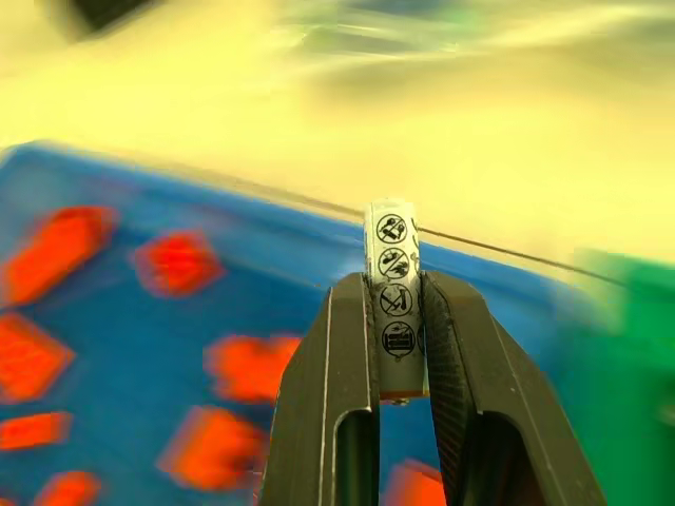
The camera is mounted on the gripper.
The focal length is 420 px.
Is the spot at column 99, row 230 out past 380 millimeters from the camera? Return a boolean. false
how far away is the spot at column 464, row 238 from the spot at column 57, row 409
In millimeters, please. 248 millimeters
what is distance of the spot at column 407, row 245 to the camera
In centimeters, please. 9.5 centimeters
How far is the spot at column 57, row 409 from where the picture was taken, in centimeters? 22.7 centimeters
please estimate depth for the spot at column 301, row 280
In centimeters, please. 23.4 centimeters
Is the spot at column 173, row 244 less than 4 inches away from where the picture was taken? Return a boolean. false
